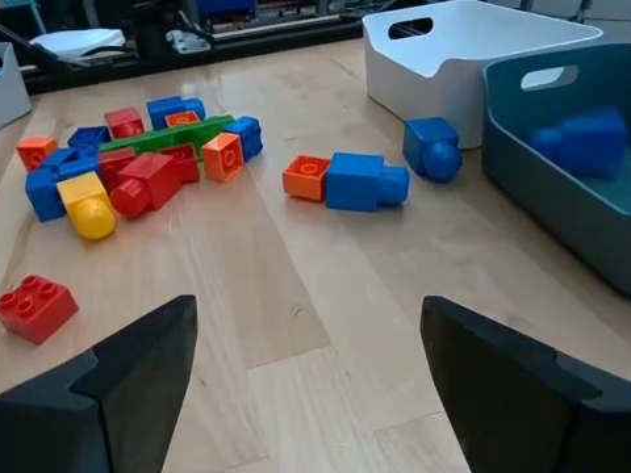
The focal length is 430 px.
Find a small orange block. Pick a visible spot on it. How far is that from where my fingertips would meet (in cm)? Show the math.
Where the fingertips would meet: at (310, 312), depth ≈ 10.9 cm
Small orange block: at (37, 146), depth ≈ 40.1 cm
Ahead = object depth - fingertip depth = 40.1 - 10.9 = 29.2 cm
Right of the fingertips ≈ -23.2 cm
Down from the fingertips ≈ -10.8 cm
Distance = √(ahead² + right² + down²) = √(29.2² + (-23.2)² + (-10.8)²) = 38.8 cm
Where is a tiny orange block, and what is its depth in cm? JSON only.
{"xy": [303, 176], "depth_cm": 33.1}
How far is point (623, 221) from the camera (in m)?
0.215
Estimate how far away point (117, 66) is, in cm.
64.7
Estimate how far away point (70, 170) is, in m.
0.354
